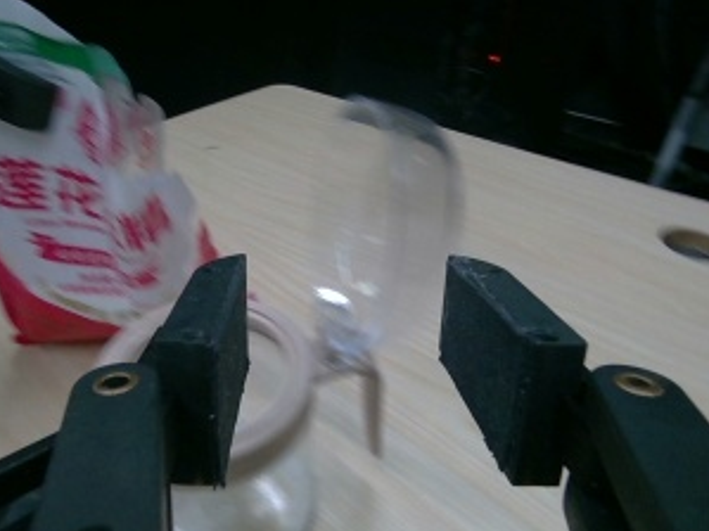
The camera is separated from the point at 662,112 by 67.3 inches.
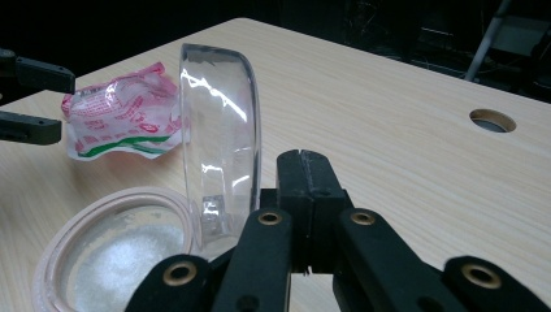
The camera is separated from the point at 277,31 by 22.8 inches.
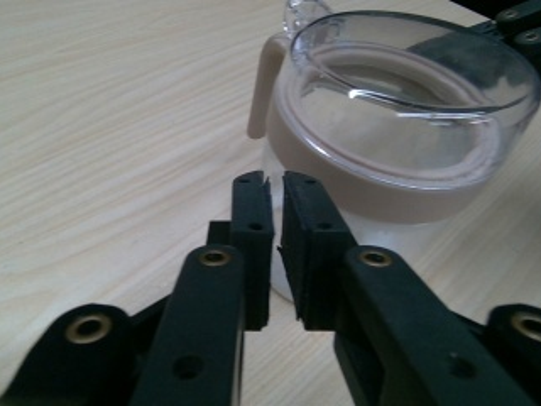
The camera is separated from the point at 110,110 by 9.5 inches.
